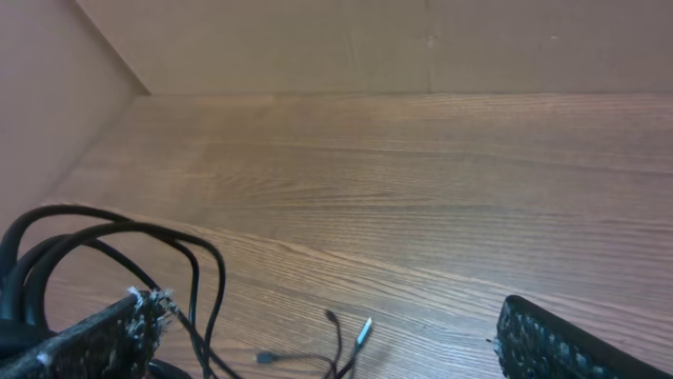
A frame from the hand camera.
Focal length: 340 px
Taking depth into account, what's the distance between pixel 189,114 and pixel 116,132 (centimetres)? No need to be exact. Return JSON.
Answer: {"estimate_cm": 24}
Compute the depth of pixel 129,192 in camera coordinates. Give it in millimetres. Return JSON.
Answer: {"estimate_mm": 765}
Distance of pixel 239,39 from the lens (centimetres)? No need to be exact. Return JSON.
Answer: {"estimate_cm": 74}
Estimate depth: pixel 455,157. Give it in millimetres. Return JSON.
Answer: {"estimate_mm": 581}
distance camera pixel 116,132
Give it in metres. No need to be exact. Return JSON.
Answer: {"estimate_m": 0.95}
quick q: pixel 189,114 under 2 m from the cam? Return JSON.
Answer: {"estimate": true}
